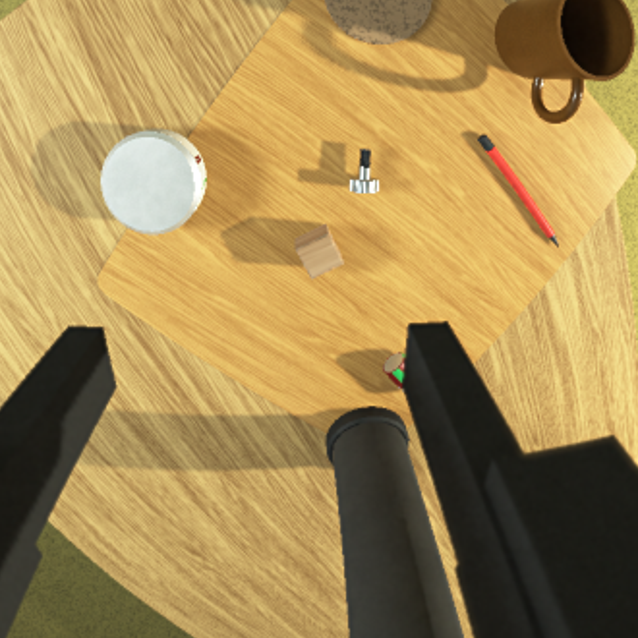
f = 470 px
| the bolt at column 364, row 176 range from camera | 37.1 cm |
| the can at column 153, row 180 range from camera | 34.3 cm |
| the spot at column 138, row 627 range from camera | 216.2 cm |
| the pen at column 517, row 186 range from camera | 39.1 cm |
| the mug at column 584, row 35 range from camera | 30.1 cm |
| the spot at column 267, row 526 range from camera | 58.8 cm |
